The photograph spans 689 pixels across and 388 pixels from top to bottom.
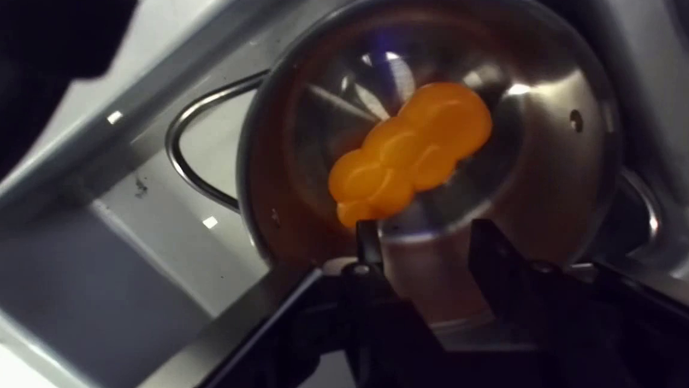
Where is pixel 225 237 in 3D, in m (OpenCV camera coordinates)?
(-0.063, 0.023, 0.234)

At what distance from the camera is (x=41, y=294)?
0.624 feet

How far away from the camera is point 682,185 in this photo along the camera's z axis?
144 mm

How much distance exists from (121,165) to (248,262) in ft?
0.262

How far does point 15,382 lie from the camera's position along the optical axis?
0.198m

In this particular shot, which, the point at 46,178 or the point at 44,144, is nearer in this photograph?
the point at 44,144

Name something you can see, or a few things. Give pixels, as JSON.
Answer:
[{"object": "bread", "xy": [410, 152]}, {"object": "pot", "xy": [573, 91]}]

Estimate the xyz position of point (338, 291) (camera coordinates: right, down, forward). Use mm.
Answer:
(-2, 27, 121)

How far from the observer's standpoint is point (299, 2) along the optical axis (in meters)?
0.184

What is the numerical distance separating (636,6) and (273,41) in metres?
0.133

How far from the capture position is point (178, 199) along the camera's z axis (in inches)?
8.92

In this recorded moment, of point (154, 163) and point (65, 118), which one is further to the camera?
point (154, 163)

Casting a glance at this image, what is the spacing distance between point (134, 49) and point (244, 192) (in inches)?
2.17

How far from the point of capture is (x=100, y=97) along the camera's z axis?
144 mm

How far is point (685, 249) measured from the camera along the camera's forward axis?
0.155 m

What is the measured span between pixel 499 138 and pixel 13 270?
0.664ft

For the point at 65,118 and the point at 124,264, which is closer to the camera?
the point at 65,118

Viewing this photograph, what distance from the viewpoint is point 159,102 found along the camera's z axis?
191mm
